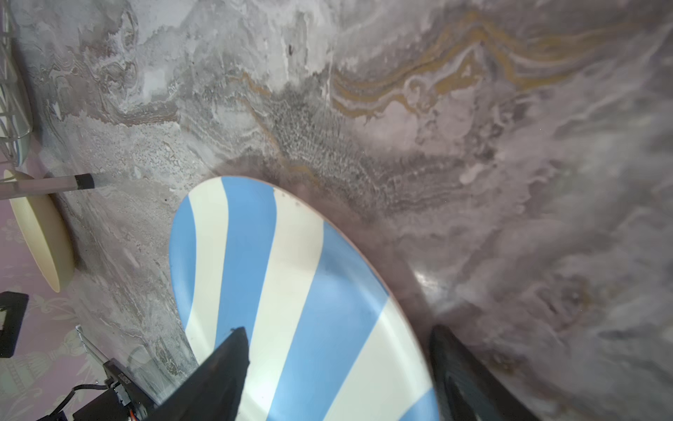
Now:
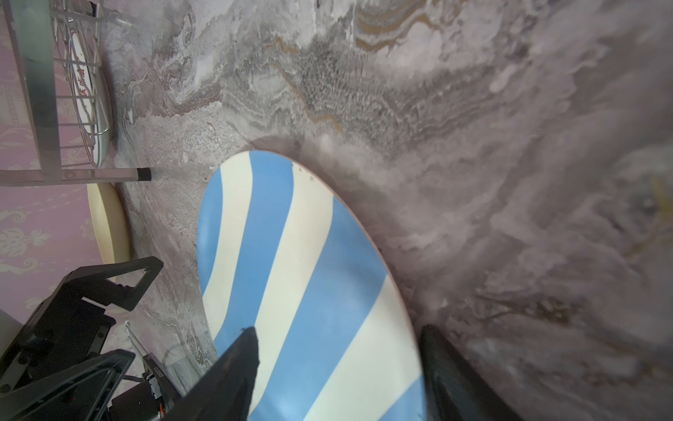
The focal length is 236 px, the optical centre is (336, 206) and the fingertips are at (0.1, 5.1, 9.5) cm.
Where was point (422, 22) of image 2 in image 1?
[400, 102]
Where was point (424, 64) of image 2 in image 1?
[401, 142]
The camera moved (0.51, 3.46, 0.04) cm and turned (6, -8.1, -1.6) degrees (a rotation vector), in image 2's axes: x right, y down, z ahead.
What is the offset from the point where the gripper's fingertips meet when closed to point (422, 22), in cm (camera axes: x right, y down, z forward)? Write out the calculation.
Same point in image 1: (400, 102)
Lens distortion: small
Without the rotation = (400, 102) rotated by (-6, 8.1, 1.6) degrees = (437, 128)
Shift in y = 128 − 22 = 106 px
Pixels from centre = 128 − 206 = -78 px
Depth = (focal length × move down − pixels from centre × move ahead) / shift = (236 × 3.46 − (-78) × 0.04) / 106 = (816.56 − (-3.12)) / 106 = 819.68 / 106 = 7.7 cm
Right of the camera ≈ 2.8 cm
Down from the camera ≈ -5.6 cm
Offset = (right, down, depth) − fingertips = (2.8, -5.6, 7.7) − (0.1, 5.1, 9.5) = (2.7, -10.7, -1.8) cm
If I closed now, would that point be between the fingertips? no
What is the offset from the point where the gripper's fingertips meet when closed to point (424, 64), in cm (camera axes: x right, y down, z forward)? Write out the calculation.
Same point in image 1: (401, 142)
Lens distortion: small
Without the rotation = (401, 142) rotated by (-6, 8.1, 1.6) degrees = (438, 168)
Shift in y = 168 − 64 = 104 px
Pixels from centre = 168 − 206 = -38 px
Depth = (focal length × move down − pixels from centre × move ahead) / shift = (236 × 3.46 − (-38) × 0.04) / 104 = (816.56 − (-1.52)) / 104 = 818.08 / 104 = 7.9 cm
Right of the camera ≈ 2.9 cm
Down from the camera ≈ -4.4 cm
Offset = (right, down, depth) − fingertips = (2.9, -4.4, 7.9) − (0.1, 5.1, 9.5) = (2.8, -9.5, -1.6) cm
If I closed now, would that point be between the fingertips? no
